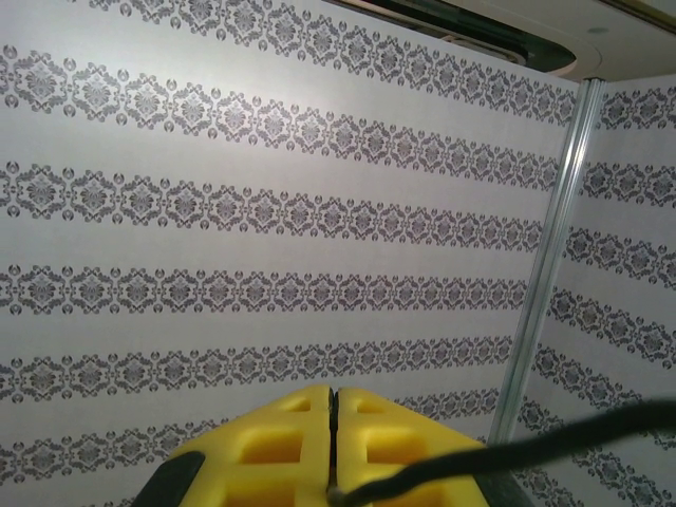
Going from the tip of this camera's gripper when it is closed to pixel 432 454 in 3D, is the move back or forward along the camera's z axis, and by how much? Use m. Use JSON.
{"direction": "back", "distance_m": 0.027}

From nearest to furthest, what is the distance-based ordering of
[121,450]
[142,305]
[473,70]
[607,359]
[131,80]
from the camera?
[131,80] < [142,305] < [121,450] < [473,70] < [607,359]

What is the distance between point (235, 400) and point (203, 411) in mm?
55

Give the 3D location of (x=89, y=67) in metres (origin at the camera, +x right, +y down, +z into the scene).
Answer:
(-0.306, -0.240, 0.520)

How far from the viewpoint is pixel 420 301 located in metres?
0.830

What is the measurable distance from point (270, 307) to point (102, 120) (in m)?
0.369

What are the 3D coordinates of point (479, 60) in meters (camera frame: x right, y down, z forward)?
(0.265, -0.352, 0.739)

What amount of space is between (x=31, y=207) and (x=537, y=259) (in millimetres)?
934

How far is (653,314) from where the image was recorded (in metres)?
0.726

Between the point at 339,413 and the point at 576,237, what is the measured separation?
939 millimetres

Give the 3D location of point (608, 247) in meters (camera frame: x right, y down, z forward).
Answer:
(0.541, -0.018, 0.801)

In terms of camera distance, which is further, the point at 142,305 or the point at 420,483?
the point at 142,305

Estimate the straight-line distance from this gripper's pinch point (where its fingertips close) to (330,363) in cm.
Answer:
71.0

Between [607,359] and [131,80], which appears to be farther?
[607,359]

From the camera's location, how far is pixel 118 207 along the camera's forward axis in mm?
574

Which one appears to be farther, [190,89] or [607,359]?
[607,359]

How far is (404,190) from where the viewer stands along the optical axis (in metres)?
0.749

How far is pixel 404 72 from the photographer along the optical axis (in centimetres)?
69.0

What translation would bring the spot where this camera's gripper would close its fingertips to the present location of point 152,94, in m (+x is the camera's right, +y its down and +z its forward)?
(-0.241, -0.253, 0.462)

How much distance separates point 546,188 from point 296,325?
59.9 cm

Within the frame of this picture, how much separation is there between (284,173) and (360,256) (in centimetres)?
20.3

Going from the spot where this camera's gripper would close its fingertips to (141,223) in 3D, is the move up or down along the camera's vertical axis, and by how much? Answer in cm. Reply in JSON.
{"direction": "up", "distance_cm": 8.2}

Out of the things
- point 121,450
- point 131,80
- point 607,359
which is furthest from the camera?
point 607,359

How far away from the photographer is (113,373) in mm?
628

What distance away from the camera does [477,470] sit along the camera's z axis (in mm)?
60

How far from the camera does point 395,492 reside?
0.196ft

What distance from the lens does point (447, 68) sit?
28.34 inches
